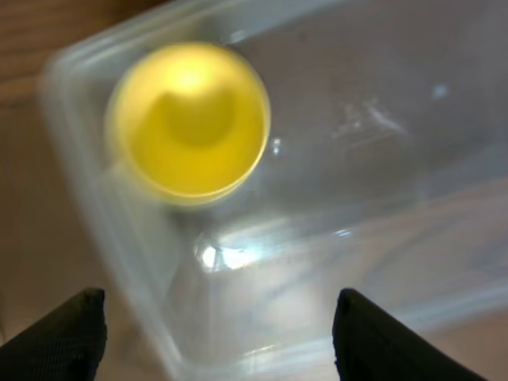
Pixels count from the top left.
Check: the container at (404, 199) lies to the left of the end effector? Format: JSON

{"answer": false}

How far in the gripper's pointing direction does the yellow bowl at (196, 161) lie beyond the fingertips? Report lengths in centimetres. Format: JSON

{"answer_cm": 9.7}

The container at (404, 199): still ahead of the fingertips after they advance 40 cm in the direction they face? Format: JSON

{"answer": false}

